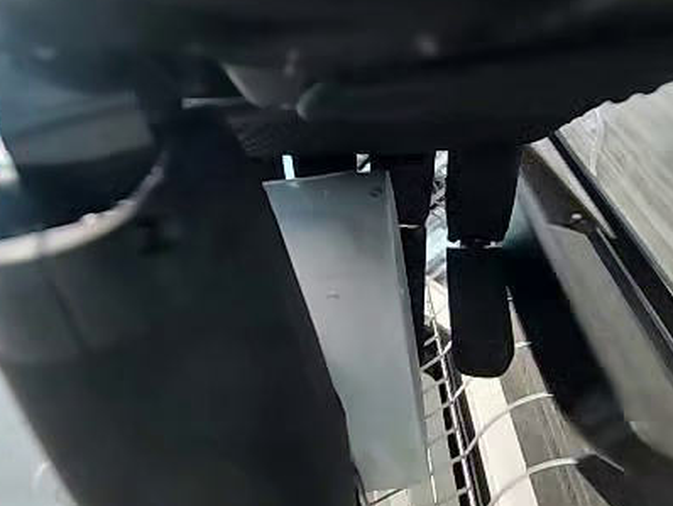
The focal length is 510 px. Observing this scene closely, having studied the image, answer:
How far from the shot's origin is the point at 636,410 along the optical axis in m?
0.08

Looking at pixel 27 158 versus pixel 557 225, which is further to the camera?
pixel 557 225

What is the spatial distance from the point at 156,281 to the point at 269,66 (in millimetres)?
24

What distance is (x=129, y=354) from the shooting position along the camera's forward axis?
0.05 metres

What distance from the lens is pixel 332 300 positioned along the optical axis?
0.303ft

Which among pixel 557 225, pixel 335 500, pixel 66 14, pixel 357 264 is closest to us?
pixel 66 14

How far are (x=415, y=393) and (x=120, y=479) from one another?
0.165ft

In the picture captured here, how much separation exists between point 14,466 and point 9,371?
5.1 cm

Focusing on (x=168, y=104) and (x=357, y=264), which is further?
(x=357, y=264)

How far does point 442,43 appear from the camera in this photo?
50mm

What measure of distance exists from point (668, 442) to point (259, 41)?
84 mm

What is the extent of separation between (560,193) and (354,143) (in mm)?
98

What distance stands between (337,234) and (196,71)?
1.97 inches

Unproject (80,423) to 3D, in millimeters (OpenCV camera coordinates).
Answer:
(-28, 19, 55)

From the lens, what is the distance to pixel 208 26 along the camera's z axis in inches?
1.89

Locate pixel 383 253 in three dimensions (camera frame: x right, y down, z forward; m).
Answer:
(0.009, 0.000, 0.097)

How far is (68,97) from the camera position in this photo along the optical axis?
52mm

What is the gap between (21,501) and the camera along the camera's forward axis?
0.09 metres

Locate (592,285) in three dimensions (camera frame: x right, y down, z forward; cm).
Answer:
(5.2, 0.7, 10.1)

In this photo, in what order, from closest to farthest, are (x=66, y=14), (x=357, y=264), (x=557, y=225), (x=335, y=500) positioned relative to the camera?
1. (x=66, y=14)
2. (x=335, y=500)
3. (x=357, y=264)
4. (x=557, y=225)

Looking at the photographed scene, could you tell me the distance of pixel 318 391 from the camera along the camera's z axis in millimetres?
66

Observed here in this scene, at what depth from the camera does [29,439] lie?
0.09 metres

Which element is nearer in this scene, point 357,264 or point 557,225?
point 357,264
